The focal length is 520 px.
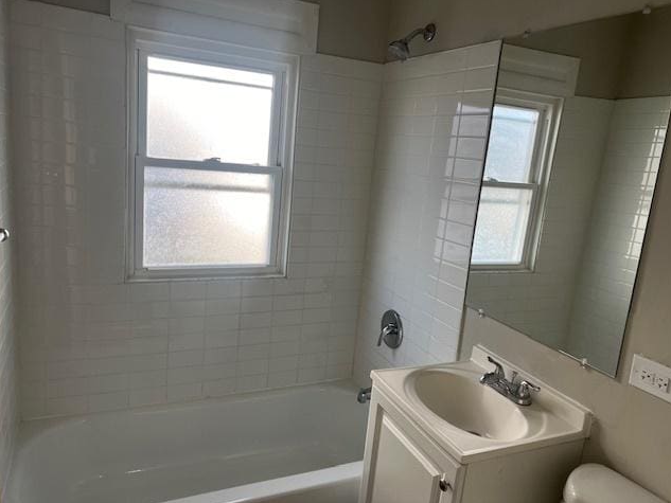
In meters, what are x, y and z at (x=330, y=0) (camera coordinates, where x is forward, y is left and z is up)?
(2.53, 0.03, 1.23)

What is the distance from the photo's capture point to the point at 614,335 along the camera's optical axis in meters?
1.52

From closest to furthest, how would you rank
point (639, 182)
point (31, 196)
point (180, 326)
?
1. point (639, 182)
2. point (31, 196)
3. point (180, 326)

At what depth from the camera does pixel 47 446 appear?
229 centimetres

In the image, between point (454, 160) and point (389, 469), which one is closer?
point (389, 469)

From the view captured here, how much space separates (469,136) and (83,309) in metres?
1.87

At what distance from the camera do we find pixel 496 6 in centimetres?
198

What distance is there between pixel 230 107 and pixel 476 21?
1.19 m

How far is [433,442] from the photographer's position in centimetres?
154

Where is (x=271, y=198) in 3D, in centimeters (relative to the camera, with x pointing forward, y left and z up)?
(268, 33, 28)

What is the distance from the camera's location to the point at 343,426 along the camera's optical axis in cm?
284

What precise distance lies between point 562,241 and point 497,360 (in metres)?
0.51

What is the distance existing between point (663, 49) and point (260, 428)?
7.98 feet

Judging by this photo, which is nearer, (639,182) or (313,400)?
(639,182)

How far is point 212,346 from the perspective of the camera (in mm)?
2676

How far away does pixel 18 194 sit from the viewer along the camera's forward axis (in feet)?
7.04

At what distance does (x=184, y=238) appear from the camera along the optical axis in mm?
2561

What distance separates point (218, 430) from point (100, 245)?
1134 millimetres

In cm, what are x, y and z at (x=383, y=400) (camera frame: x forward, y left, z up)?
(179, -17, -52)

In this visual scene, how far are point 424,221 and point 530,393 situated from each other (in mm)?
940

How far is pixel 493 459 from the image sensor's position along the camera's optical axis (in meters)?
1.45

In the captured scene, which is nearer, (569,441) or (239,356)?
(569,441)

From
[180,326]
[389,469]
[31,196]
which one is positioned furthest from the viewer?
[180,326]
